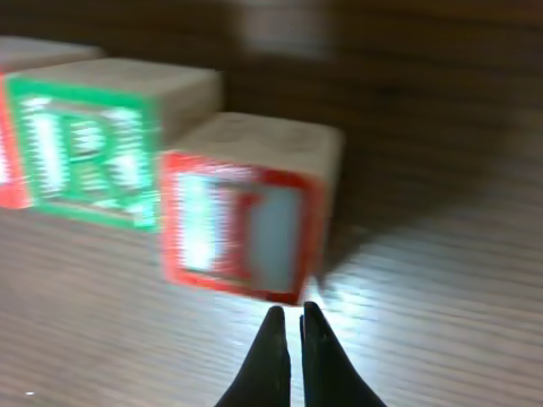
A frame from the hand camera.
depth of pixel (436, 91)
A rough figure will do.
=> 77 mm
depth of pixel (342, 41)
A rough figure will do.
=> 77 mm
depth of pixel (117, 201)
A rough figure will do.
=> 72 mm
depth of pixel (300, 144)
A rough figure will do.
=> 73 mm
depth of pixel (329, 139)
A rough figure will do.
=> 78 mm
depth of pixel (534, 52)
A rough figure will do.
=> 69 mm
